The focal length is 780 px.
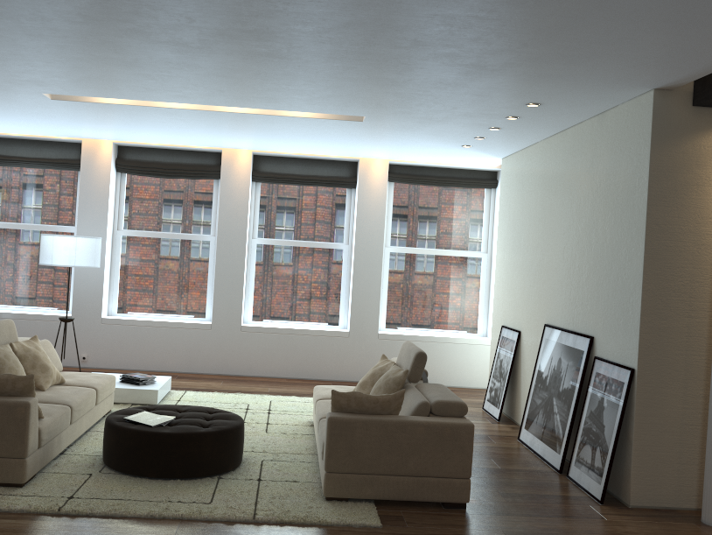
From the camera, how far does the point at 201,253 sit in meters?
10.6

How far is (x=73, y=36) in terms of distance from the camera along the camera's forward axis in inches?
198

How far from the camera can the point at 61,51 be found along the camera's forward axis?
5.43 metres

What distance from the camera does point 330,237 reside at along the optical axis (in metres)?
10.8

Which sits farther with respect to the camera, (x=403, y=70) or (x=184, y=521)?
(x=403, y=70)

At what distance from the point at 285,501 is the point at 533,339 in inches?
147

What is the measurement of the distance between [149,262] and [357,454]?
20.3ft

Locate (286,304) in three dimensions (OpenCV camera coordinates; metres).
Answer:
(-0.96, 0.51, 10.71)

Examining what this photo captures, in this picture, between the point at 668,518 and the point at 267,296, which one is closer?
the point at 668,518

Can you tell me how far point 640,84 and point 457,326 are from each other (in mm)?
5853

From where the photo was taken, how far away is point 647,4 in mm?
3870

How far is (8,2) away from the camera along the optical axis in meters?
4.37

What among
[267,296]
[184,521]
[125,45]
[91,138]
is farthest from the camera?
[267,296]

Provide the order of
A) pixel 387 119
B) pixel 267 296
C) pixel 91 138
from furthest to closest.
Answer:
pixel 267 296, pixel 91 138, pixel 387 119

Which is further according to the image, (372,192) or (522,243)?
(372,192)

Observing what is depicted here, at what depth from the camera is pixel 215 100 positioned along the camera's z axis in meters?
6.91

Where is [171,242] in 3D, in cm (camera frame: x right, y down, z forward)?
(-253, -34, 1057)

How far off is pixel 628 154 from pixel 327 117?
2902 mm

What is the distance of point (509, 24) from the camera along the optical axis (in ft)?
14.1

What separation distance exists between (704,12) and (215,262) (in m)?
7.41

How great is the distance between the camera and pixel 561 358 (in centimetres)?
696

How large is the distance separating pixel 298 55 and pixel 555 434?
3838 mm

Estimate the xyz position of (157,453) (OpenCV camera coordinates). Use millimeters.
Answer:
(-1387, 1298, 5414)
